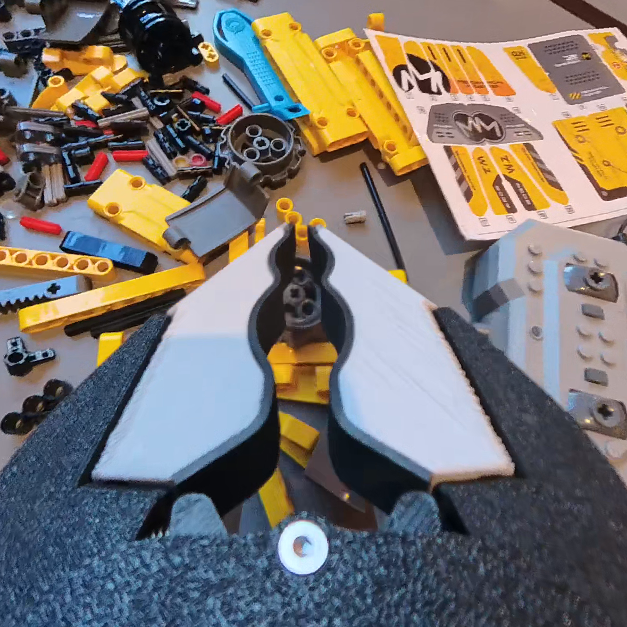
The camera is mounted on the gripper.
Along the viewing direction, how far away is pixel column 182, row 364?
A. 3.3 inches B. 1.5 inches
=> A.
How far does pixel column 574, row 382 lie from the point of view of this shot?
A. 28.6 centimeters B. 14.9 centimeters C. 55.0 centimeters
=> B.
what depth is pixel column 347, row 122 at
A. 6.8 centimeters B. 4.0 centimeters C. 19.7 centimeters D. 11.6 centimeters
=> C.
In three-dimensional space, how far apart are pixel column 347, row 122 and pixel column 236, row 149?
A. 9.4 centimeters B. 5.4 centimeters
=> B.
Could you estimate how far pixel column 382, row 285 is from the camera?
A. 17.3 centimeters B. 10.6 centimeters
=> B.
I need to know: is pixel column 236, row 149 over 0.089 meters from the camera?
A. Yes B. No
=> A.
